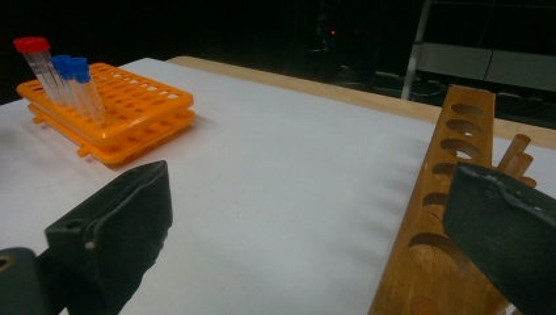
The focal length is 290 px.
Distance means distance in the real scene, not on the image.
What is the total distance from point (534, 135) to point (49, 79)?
59.7 cm

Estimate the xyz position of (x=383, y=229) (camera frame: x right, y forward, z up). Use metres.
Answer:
(0.088, 0.235, -0.060)

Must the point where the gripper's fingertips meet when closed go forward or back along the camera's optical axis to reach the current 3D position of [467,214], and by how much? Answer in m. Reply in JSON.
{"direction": "back", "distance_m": 0.036}

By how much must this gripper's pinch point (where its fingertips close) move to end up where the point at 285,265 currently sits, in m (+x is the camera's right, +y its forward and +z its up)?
(-0.003, 0.099, -0.074)

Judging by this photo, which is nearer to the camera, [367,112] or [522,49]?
[367,112]

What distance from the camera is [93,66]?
45.9 centimetres

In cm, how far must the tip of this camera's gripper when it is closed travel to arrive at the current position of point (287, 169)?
19.1

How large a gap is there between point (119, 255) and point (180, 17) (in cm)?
157.3

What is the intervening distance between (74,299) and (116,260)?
0.033 feet

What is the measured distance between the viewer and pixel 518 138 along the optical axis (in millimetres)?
207

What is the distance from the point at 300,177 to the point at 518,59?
5.089 ft

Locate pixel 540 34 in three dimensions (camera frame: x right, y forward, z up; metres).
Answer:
(1.311, 1.414, 0.608)

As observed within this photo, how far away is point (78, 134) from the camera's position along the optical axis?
0.328 meters

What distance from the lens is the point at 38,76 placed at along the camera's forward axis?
1.041 feet

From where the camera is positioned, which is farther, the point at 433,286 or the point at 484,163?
the point at 484,163

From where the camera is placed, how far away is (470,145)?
0.180 metres

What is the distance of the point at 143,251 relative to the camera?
72 millimetres

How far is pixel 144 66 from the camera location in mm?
595

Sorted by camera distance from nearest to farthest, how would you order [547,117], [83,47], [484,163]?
[484,163] → [83,47] → [547,117]

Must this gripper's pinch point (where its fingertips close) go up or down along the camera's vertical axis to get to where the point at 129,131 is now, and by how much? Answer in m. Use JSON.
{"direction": "up", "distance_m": 0.033}

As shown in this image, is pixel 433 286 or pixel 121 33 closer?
pixel 433 286

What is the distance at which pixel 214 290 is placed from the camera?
198 millimetres

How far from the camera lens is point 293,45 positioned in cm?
153.1

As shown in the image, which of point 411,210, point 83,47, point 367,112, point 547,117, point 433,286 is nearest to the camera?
point 433,286

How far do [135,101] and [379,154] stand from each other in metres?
0.293

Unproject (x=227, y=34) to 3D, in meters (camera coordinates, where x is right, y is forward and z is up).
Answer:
(-0.283, 1.612, 0.693)

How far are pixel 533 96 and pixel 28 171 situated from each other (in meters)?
2.259
